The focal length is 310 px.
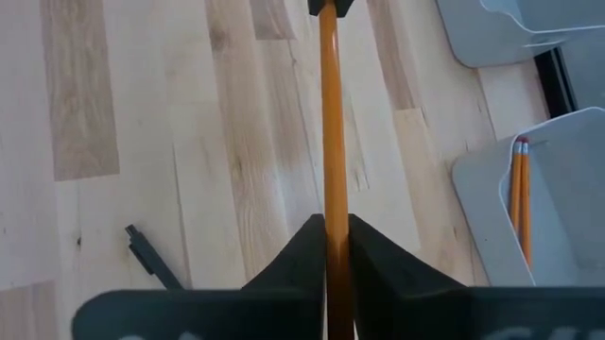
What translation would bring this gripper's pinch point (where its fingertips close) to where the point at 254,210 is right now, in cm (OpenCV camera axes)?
(-5.5, 1.6, 16.3)

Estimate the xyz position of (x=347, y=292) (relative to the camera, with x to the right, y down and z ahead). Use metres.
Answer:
(0.012, 0.033, 0.084)

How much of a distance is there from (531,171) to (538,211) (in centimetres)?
4.7

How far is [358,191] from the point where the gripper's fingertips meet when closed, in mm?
196

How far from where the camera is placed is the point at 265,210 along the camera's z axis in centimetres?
27.4

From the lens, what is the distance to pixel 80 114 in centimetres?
24.9

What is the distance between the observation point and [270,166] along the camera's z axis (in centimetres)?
28.2

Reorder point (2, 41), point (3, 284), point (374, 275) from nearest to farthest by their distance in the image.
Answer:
point (374, 275)
point (3, 284)
point (2, 41)

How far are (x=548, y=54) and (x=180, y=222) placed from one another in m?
0.467

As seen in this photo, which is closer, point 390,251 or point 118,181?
point 390,251

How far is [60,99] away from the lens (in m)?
0.247

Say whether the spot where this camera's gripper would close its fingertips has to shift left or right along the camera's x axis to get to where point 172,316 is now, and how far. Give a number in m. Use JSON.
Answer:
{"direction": "left", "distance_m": 0.026}

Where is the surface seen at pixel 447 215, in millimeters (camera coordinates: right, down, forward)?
(151, 47, 322)

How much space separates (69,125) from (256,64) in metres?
0.166

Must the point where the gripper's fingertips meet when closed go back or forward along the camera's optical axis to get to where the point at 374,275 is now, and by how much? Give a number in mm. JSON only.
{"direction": "back", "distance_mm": 37}

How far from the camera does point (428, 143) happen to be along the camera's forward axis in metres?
0.331

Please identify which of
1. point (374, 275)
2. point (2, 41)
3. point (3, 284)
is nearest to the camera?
point (374, 275)

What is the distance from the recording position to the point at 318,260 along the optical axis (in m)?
0.073

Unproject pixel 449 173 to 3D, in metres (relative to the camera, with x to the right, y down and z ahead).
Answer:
(0.158, 0.002, 0.332)

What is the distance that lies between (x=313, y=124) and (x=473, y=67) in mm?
218

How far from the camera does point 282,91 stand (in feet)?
0.976

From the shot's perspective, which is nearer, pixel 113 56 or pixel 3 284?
pixel 3 284

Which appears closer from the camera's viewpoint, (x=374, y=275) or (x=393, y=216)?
(x=374, y=275)

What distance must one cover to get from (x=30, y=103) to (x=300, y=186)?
229 millimetres

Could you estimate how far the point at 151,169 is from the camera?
10.08 inches

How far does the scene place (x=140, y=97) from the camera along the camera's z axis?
26.3 cm

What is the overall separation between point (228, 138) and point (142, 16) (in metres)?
0.135
